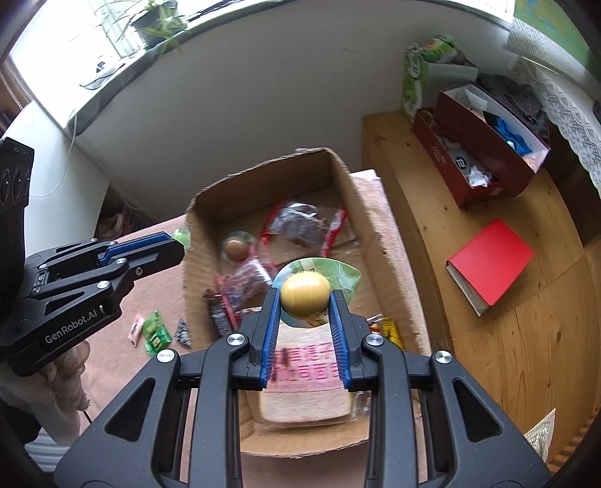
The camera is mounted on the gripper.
What is the distance between the camera and the surface at (372, 365)?
A) 57.5 cm
B) 6.5 cm
C) 13.5 cm
D) 27.8 cm

B) 6.5 cm

is the surface at (396, 277) behind the surface at (228, 67) depth-wise
A) Yes
B) No

B) No

Say which is nearer to the lens: the surface at (373, 291) or the surface at (401, 211).
A) the surface at (373, 291)
B) the surface at (401, 211)

A) the surface at (373, 291)

